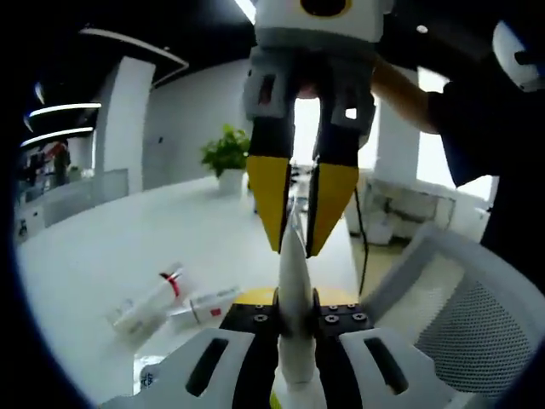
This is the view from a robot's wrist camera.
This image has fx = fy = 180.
Input: Give me the range from the camera to the surface at column 232, row 60.
Output: 74.5 inches
Input: Is the surface at column 164, row 317 or the surface at column 243, row 150 the nearer one?
Output: The surface at column 164, row 317
Input: How far is the surface at column 312, row 120 to the surface at column 243, row 150?
Output: 59.0 inches
Input: Given the surface at column 422, row 240 and the surface at column 312, row 120, return the one closer to the camera.
Output: The surface at column 422, row 240
Input: How far off is the surface at column 262, row 207 from the surface at column 422, row 240?
Output: 8.7 inches
